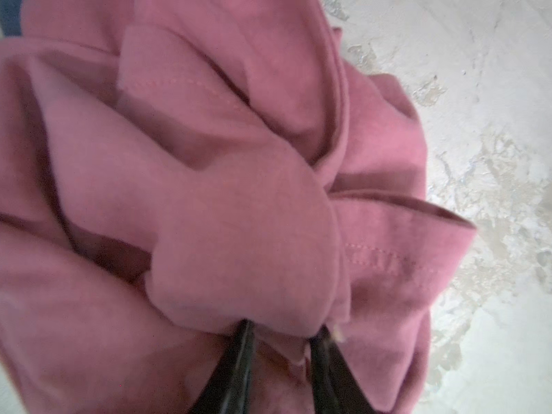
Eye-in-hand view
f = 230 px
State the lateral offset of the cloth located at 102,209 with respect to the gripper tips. 57mm to the left.
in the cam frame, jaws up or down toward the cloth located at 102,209 Up.
